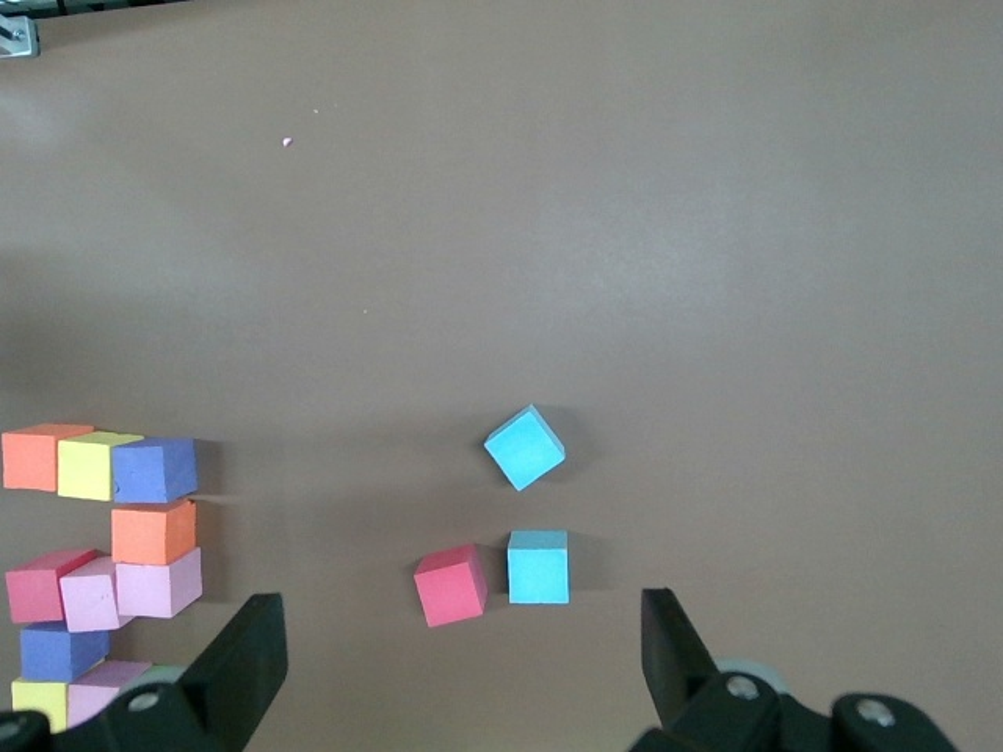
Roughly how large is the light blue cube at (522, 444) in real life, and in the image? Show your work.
True size ≈ 6.5 cm
Opposite edges: (506, 422), (544, 473)
Size in pixels = √((544 − 506)² + (473 − 422)²) = 64 px
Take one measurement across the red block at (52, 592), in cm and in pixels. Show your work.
True size ≈ 7.5 cm
Opposite edges: (51, 554), (54, 621)
Size in pixels = √((54 − 51)² + (621 − 554)²) = 67 px
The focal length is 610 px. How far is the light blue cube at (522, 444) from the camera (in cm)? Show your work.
Depth = focal length × true size / size in pixels = 610 × 6.5 / 64 = 62.0 cm
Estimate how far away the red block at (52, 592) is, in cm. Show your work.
Depth = focal length × true size / size in pixels = 610 × 7.5 / 67 = 68.3 cm
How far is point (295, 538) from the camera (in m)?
0.70
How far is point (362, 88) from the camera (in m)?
0.65
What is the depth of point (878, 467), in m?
0.64
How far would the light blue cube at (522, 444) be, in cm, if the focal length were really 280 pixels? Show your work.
Depth = focal length × true size / size in pixels = 280 × 6.5 / 64 = 28.4 cm
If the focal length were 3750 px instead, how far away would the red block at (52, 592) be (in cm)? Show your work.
Depth = focal length × true size / size in pixels = 3750 × 7.5 / 67 = 419.8 cm
